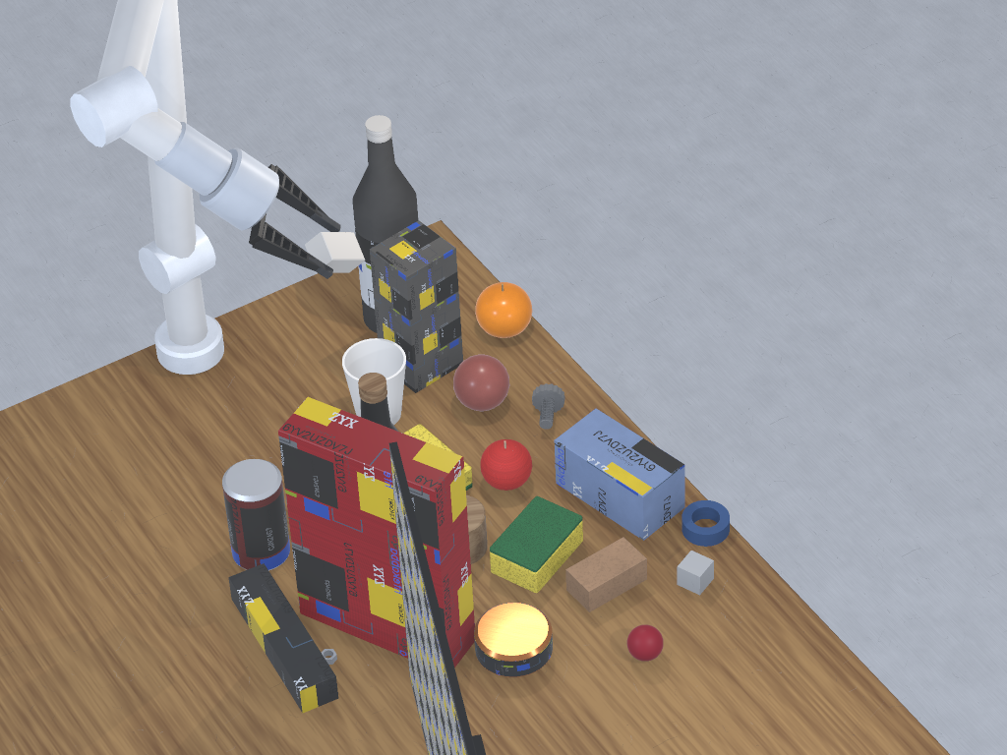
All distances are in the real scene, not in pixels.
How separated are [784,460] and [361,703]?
1548 mm

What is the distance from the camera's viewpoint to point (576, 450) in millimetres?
3663

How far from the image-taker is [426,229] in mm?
3774

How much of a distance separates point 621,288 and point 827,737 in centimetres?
185.5

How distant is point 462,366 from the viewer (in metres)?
3.789

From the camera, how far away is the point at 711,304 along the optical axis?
16.978ft

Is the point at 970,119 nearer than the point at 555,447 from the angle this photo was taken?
No

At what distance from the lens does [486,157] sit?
5461 mm

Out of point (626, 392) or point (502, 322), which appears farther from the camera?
point (626, 392)

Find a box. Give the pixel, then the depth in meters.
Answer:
(283, 638), 3.519 meters

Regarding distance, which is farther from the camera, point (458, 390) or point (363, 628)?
point (458, 390)

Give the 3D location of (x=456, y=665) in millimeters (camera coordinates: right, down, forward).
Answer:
(-51, 314, 3531)

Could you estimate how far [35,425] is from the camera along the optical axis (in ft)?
12.566

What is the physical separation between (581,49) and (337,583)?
2310 millimetres

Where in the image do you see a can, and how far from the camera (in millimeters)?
(256, 514), 3575 millimeters

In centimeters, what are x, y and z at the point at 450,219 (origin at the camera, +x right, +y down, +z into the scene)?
(-8.7, -26.1, 534.9)

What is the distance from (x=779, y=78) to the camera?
558.5cm

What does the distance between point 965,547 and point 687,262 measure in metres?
0.751

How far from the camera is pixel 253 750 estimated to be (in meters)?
3.456
